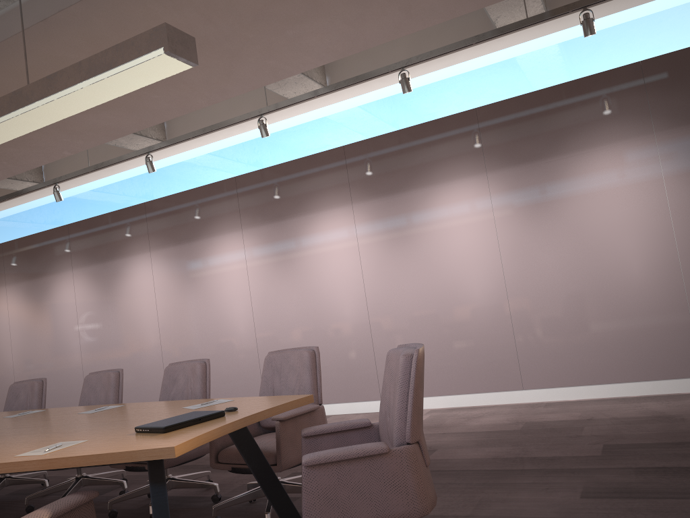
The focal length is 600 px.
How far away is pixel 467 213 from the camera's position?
6228 mm

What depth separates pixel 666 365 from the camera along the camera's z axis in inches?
212

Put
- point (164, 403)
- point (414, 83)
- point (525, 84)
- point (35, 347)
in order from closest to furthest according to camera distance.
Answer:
1. point (164, 403)
2. point (525, 84)
3. point (414, 83)
4. point (35, 347)

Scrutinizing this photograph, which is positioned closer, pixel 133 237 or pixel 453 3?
pixel 453 3

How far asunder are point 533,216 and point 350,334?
2386 millimetres

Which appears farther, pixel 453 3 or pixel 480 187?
pixel 480 187

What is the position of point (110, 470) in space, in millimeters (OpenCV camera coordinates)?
(-2189, 1975, 5586)

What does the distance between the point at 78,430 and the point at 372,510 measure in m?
1.58

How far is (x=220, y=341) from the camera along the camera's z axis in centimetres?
762

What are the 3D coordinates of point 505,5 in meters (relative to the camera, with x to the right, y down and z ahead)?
(1.49, -2.37, 5.58)

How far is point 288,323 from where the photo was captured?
7.18 metres

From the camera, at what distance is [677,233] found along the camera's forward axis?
5.37m

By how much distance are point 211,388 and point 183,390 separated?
3.43m

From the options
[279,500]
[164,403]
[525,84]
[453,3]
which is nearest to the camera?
[279,500]

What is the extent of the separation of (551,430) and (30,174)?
812 centimetres

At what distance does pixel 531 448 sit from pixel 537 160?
2.93 meters

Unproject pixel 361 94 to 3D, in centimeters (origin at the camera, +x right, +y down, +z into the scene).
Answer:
(20, -196, 715)

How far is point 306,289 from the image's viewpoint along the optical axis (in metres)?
7.07

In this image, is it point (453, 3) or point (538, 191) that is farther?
point (538, 191)

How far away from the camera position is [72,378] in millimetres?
8820

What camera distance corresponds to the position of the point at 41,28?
3.63 m

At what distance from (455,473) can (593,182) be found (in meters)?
3.23

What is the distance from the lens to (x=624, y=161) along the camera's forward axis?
18.3 ft
